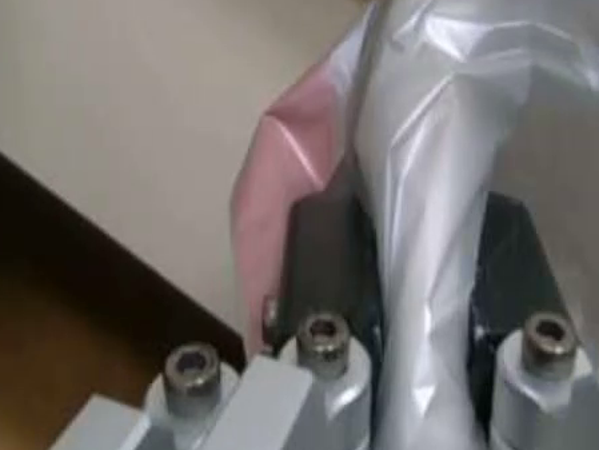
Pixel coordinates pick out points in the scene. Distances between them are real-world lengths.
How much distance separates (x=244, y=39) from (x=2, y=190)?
44.1 cm

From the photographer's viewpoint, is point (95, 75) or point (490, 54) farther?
point (95, 75)

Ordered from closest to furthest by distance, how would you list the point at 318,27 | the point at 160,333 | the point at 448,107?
the point at 448,107 → the point at 318,27 → the point at 160,333

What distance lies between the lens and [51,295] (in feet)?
1.892

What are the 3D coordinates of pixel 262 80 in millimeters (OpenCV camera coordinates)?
(-14, -43, 260)

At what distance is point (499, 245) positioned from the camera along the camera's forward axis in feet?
0.376

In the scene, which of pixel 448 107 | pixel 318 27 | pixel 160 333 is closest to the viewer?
pixel 448 107

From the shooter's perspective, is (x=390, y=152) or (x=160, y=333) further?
(x=160, y=333)

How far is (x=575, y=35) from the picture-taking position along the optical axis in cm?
12.3

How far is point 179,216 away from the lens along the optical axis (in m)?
0.286

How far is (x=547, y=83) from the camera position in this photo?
5.01 inches

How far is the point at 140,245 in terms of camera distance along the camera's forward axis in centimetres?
29.4

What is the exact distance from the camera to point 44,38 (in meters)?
0.264

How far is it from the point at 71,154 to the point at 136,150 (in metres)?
0.029

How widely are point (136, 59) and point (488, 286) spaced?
7.55 inches

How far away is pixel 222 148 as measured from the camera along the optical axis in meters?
0.273

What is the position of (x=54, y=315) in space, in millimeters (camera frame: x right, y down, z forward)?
(-205, 56, 566)

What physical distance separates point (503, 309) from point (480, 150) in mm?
24

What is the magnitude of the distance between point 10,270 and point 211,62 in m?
0.377

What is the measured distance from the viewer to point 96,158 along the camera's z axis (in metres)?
0.281

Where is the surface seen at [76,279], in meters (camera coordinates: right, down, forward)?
(-0.199, 0.036, 0.604)

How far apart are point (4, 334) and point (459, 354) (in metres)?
0.494
